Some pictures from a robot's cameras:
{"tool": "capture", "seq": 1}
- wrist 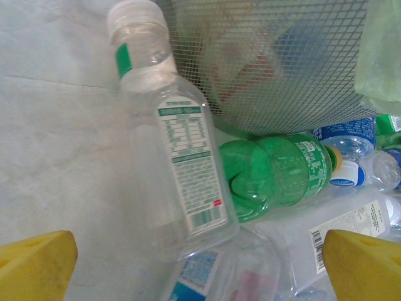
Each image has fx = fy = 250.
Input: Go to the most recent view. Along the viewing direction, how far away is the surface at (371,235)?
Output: The surface at (371,235) sits about 23.7 cm away.
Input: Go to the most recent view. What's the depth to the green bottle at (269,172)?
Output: Depth: 18.2 cm.
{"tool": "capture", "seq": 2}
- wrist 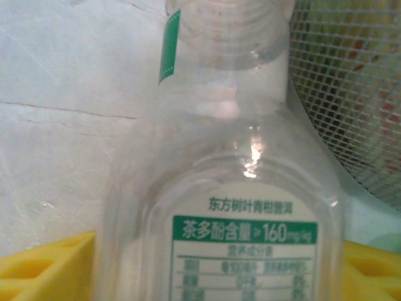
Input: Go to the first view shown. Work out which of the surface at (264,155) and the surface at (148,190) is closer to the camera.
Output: The nearer one is the surface at (148,190).
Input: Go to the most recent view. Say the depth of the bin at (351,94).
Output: The bin at (351,94) sits about 8.0 cm away.
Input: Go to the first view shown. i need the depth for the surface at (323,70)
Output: The surface at (323,70) sits about 13.3 cm away.
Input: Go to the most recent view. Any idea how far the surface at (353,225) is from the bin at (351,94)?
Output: The distance is about 7.3 cm.
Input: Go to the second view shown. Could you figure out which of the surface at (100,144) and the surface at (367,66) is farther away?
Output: That would be the surface at (100,144).
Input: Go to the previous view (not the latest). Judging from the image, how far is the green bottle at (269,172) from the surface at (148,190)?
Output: I'd say 9.1 cm.
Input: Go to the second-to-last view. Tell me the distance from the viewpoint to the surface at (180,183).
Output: Its depth is about 13.2 cm.
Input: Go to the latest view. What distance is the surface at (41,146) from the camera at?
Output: Depth: 9.1 cm.
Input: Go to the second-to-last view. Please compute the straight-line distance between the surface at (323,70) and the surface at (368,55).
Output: 3.0 cm
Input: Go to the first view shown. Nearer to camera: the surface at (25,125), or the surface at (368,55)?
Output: I'd say the surface at (368,55).
